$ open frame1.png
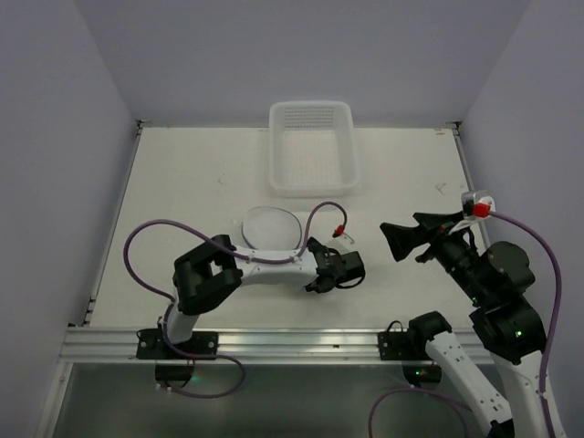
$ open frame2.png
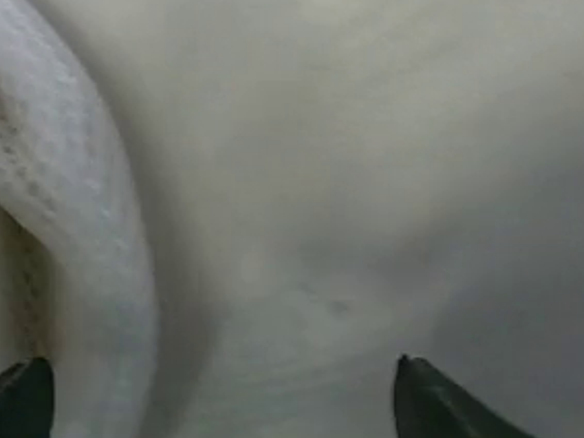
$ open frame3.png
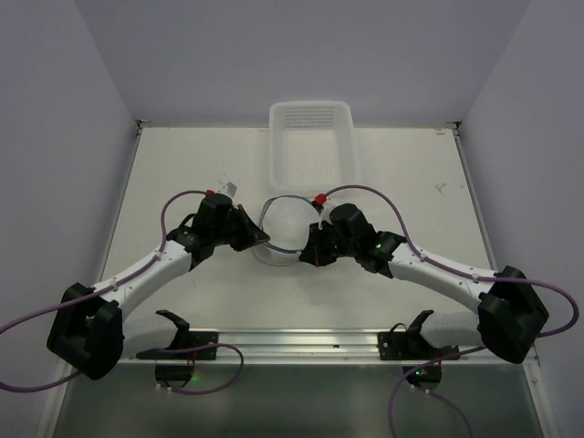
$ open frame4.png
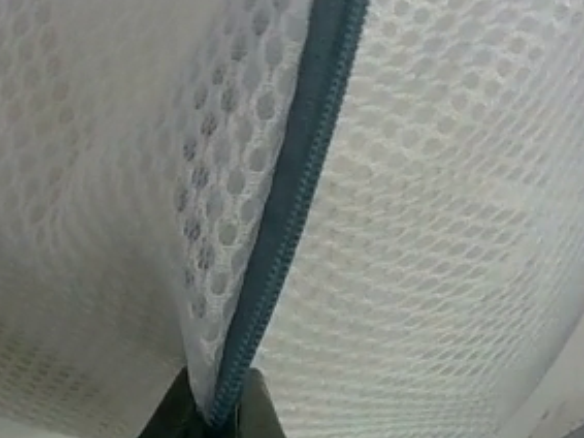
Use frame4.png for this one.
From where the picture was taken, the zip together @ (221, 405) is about 11.4cm away.
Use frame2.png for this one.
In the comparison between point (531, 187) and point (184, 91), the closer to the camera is point (531, 187).
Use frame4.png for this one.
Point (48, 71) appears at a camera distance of 13.9cm.
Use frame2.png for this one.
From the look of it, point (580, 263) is 14.1cm from the camera.
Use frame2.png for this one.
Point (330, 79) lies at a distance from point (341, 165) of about 1.6cm.
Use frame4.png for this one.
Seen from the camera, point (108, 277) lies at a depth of 13.8cm.
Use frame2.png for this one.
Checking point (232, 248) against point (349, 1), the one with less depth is point (349, 1).
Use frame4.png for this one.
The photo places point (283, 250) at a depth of 11.6cm.
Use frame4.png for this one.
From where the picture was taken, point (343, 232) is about 14.0cm away.
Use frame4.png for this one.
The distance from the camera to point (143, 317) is 13.9cm.
